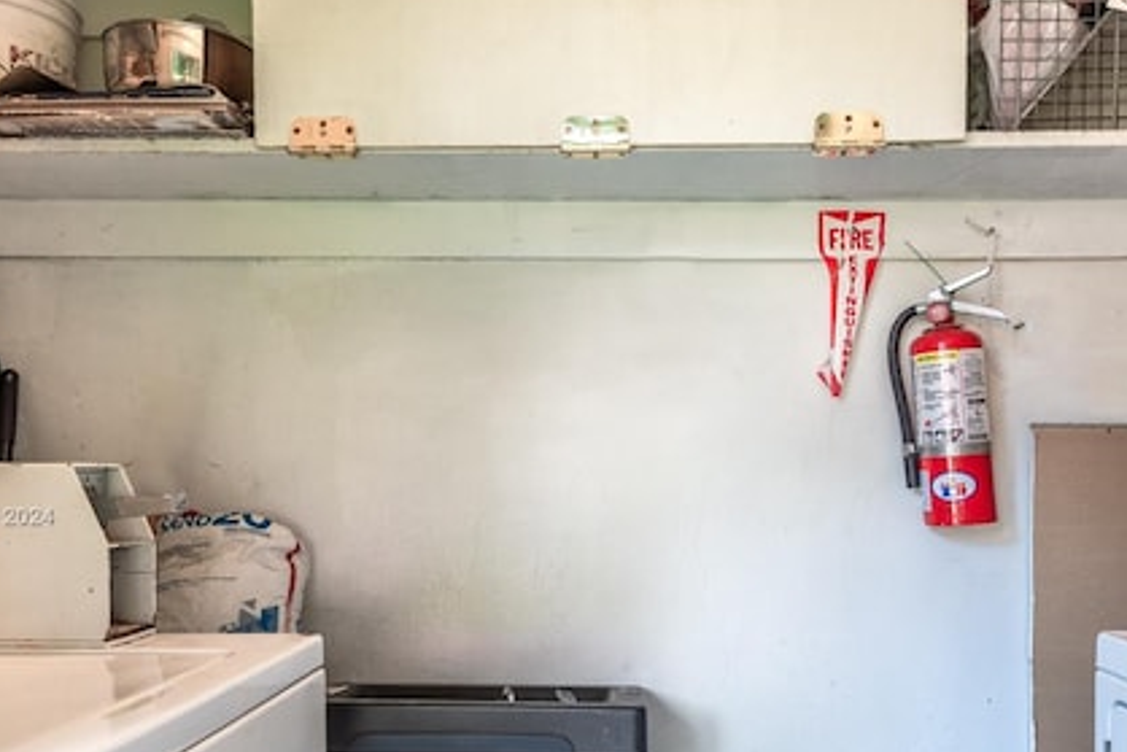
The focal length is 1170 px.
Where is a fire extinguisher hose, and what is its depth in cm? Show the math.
Location: (904, 400)
Endpoints: (901, 311), (909, 489)
Size in the image = √((909 − 901)² + (489 − 311)²) = 178 px
Real size ≈ 28.3 cm
Depth = focal length × real size ÷ size in the image = 1170 × 28.3 ÷ 178 = 186.0 cm
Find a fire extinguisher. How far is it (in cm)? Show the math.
Location: (947, 408)
Endpoints: (939, 276), (955, 524)
Size in the image = √((955 − 939)² + (524 − 276)²) = 249 px
Real size ≈ 38.0 cm
Depth = focal length × real size ÷ size in the image = 1170 × 38.0 ÷ 249 = 178.6 cm
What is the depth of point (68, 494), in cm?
135.0
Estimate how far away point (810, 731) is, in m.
1.899
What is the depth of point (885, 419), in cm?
188.8
